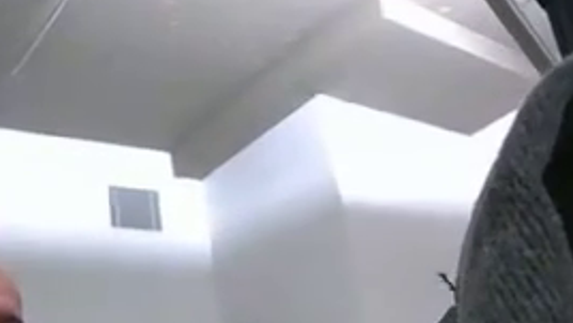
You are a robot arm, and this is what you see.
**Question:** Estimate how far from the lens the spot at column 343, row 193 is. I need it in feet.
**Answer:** 14.0

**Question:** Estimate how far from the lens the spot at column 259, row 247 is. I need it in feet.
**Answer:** 15.0

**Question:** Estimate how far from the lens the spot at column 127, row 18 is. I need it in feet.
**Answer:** 12.3

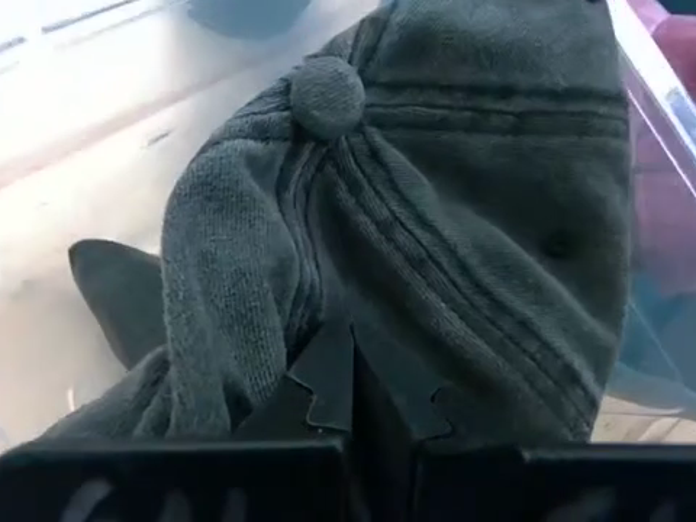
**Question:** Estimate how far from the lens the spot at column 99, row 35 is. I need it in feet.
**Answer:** 0.8

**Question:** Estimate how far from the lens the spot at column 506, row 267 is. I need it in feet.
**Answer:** 0.4

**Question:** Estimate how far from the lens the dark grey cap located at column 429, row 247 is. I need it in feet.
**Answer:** 0.4

